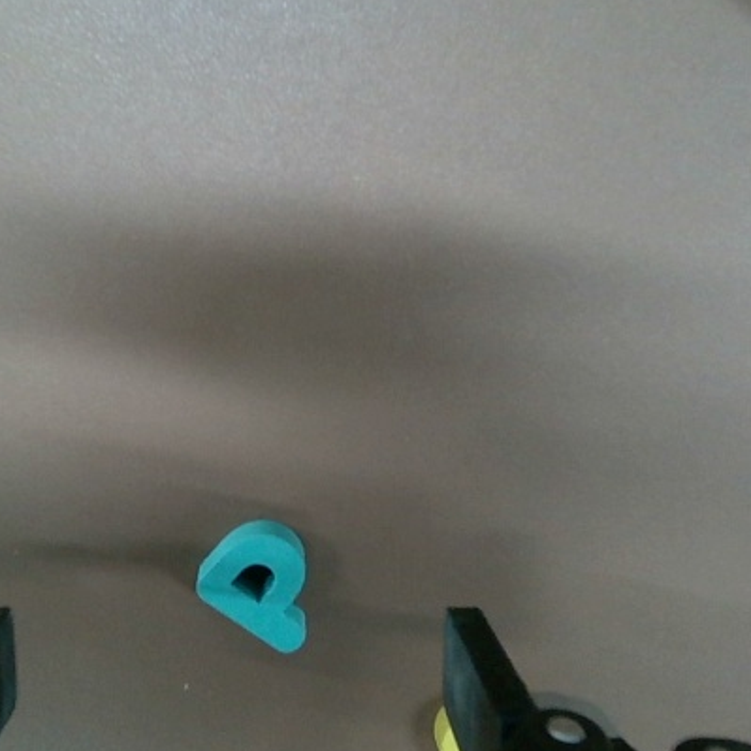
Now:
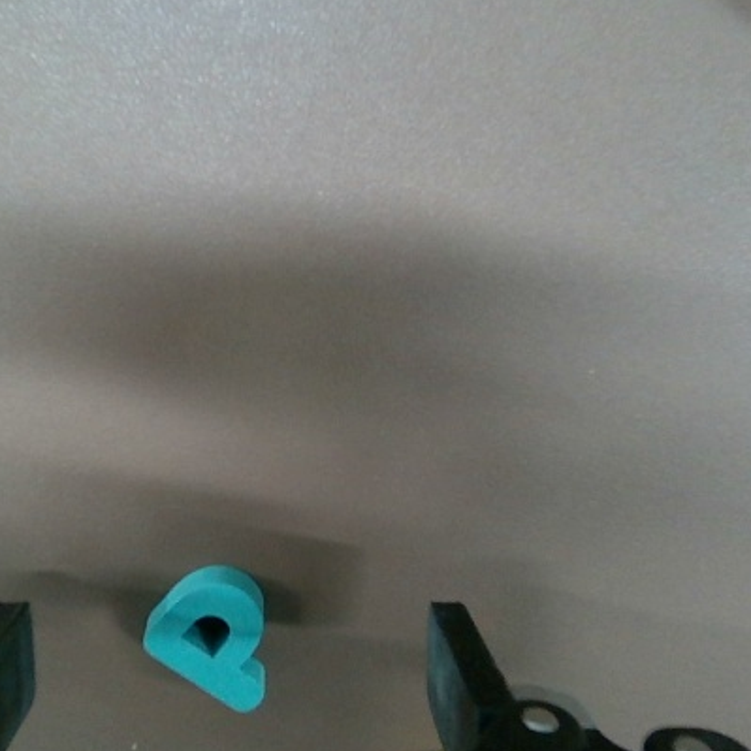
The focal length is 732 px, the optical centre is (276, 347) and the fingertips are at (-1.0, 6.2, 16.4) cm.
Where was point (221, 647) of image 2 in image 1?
[267, 593]
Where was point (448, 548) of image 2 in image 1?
[467, 516]
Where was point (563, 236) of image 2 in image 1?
[579, 215]
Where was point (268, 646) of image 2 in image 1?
[309, 593]
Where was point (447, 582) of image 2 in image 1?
[466, 547]
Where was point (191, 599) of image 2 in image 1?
[239, 549]
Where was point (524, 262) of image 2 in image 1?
[543, 240]
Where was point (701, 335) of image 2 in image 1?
[707, 306]
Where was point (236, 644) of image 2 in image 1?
[280, 591]
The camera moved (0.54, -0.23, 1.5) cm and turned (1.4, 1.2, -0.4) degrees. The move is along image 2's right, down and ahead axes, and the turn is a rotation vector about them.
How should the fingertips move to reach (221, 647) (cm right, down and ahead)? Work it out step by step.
In image 1: (267, 593)
Lens distortion: small
Without the rotation = (267, 593) rotated by (-1.4, -1.2, 0.4) degrees = (250, 613)
Disparity in y = 613 - 647 = -34 px
Pixels from centre = 613 - 347 = 266 px
Depth = (focal length * move down - pixels from centre * move ahead) / disparity = (732 * (-0.23) - 266 * 1.5) / (-34) = (-168.36 - 399) / (-34) = -567.36 / (-34) = 16.7 cm
Right of the camera = (x - centre x) * depth / focal length = (221 - 276) * 16.7 / 732 = -1.3 cm
Down from the camera = (y - centre y) * depth / focal length = (647 - 347) * 16.7 / 732 = 6.8 cm
Offset = (right, down, depth) - fingertips = (-1.3, 6.8, 16.7) - (-1.0, 6.2, 16.4) = (-0.3, 0.6, 0.3) cm
If I closed now, would that point be between the fingertips? yes
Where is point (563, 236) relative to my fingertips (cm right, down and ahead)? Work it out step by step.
In image 1: (579, 215)
Lens distortion: small
Without the rotation = (579, 215) rotated by (-1.4, -1.2, 0.4) degrees = (561, 236)
Disparity in x = 561 - 563 = -2 px, too small to triangulate
Depth by eye ≈ 14.6 cm
Right of the camera = (x - centre x) * depth / focal length = (563 - 276) * 14.6 / 732 = 5.7 cm
Down from the camera = (y - centre y) * depth / focal length = (236 - 347) * 14.6 / 732 = -2.2 cm
Offset = (right, down, depth) - fingertips = (5.7, -2.2, 14.6) - (-1.0, 6.2, 16.4) = (6.7, -8.4, -1.8) cm
If I closed now, would that point be between the fingertips? no
